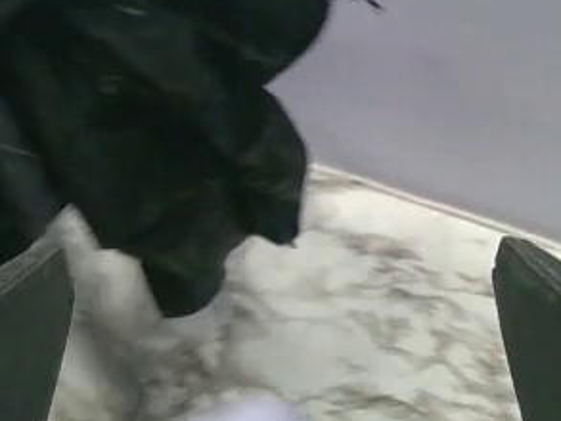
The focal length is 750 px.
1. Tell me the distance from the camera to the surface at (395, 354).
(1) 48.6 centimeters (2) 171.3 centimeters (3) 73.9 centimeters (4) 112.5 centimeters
(3)
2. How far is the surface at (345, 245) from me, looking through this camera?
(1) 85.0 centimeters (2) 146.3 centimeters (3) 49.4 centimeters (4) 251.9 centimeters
(1)
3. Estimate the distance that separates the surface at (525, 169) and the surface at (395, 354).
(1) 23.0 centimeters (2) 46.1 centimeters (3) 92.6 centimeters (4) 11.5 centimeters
(1)
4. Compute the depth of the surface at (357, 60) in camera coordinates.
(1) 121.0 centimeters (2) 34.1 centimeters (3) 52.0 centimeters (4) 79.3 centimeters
(4)
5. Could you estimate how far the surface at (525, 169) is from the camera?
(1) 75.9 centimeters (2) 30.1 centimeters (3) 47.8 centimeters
(1)
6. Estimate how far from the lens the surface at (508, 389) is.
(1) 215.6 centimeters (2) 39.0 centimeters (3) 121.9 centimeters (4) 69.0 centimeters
(4)
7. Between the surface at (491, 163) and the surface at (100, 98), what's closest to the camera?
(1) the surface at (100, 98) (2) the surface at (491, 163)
(1)
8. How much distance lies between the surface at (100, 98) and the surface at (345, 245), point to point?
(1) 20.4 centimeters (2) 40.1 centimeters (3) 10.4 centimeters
(2)
